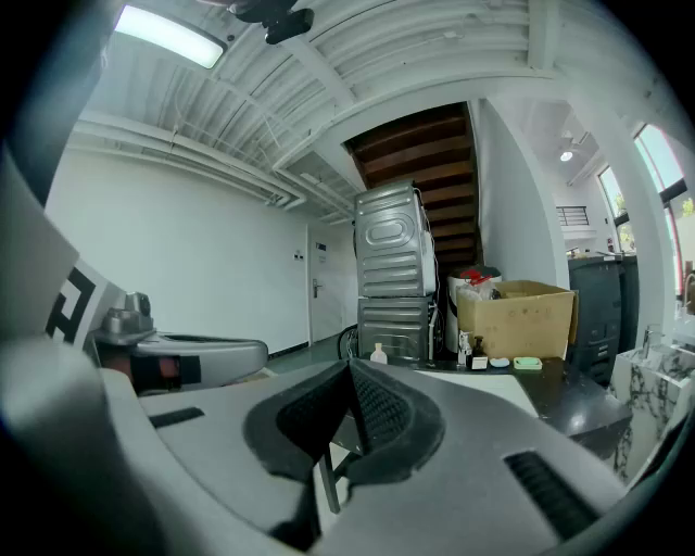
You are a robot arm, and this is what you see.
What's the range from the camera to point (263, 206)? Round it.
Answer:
I'd say 2.1 m.
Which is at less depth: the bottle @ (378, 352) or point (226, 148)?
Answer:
The closer one is the bottle @ (378, 352).
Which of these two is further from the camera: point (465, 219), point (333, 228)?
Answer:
point (333, 228)
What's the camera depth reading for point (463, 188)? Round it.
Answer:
1.5 m from the camera.
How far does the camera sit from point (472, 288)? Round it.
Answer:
Estimated at 0.8 m.
